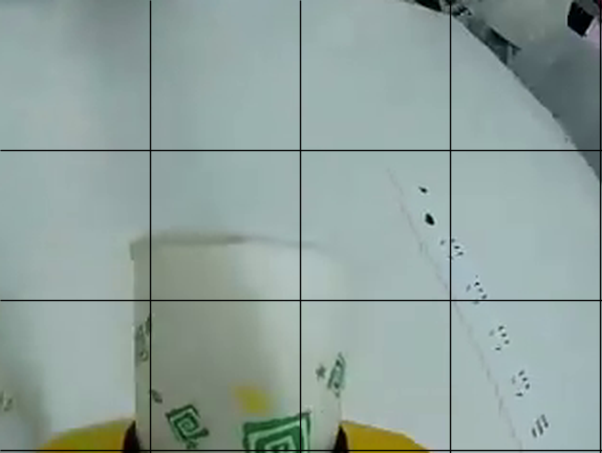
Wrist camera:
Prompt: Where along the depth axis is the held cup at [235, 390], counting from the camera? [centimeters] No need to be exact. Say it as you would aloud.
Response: eight centimetres

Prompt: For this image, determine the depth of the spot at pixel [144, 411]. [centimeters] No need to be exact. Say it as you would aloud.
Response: eight centimetres

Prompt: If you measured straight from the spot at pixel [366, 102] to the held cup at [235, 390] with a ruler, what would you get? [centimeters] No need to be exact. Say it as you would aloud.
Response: forty centimetres

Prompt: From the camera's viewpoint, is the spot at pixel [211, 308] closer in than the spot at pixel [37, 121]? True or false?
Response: true

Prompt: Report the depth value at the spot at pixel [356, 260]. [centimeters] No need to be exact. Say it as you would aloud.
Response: twenty-nine centimetres

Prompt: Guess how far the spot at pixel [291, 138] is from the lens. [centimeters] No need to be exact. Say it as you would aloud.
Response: thirty-four centimetres

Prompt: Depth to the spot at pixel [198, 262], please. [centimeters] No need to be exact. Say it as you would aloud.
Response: eight centimetres

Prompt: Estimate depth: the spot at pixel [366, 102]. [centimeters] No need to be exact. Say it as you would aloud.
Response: forty-three centimetres

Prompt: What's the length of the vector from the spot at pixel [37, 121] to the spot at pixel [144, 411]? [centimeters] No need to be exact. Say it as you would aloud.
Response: twenty-seven centimetres

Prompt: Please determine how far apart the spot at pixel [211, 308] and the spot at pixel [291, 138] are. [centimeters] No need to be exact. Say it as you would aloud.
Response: twenty-eight centimetres

